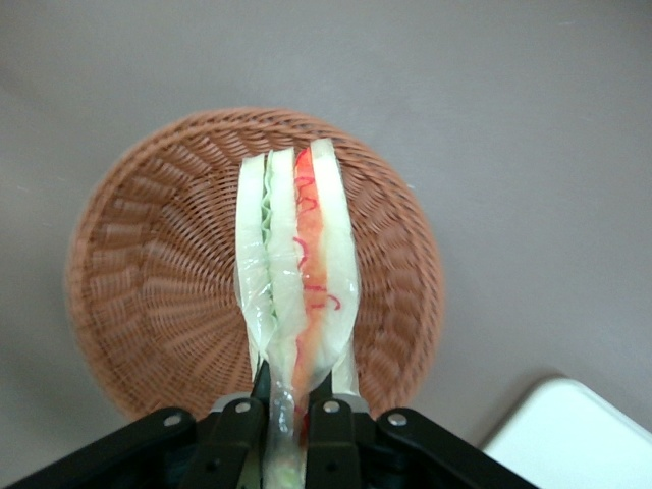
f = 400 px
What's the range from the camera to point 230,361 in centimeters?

The depth at point 230,361 is 35.3 cm.

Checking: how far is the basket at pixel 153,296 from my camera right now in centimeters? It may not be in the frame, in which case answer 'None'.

The camera is separated from the basket at pixel 153,296 by 34.5 cm.

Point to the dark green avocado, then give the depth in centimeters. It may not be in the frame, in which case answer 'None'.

None

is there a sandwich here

yes

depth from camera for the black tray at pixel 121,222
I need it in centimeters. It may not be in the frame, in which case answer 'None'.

None

